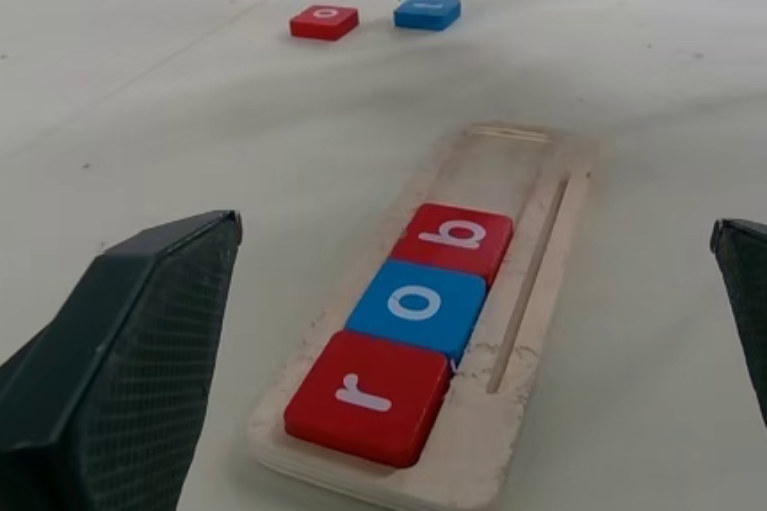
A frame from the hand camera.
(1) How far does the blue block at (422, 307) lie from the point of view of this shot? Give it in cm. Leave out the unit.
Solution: 19.8
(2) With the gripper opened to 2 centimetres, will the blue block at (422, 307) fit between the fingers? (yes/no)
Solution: No
